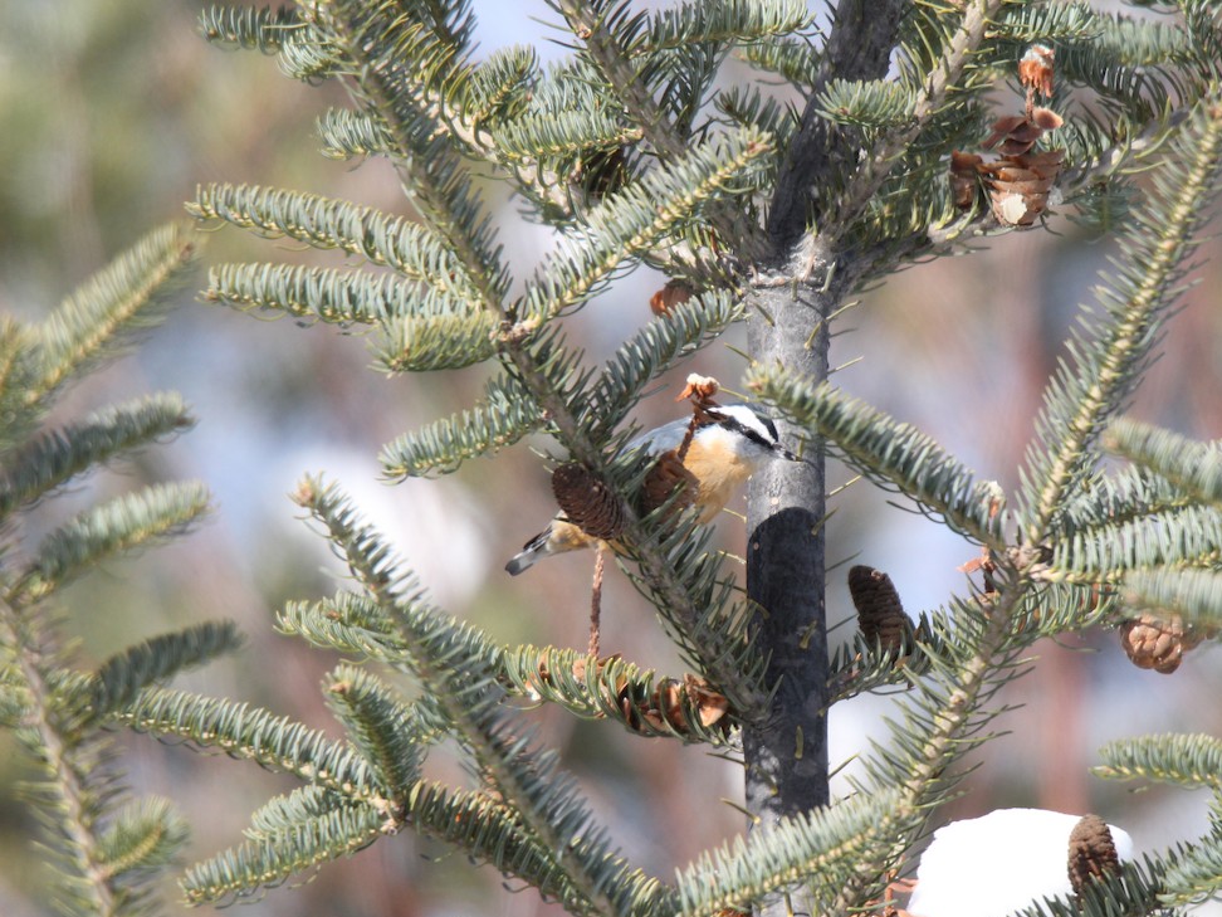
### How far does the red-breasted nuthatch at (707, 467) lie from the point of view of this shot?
Around 87.1 cm.

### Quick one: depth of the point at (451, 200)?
It's about 67.4 cm away.

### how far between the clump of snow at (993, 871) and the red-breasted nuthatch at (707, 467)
My estimate is 21.6 cm.

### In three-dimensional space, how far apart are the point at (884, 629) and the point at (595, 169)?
About 22.8 cm, straight-line.

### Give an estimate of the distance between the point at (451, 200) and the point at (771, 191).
Roughly 20.2 cm in a straight line.

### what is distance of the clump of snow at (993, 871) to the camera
75.9 cm from the camera.

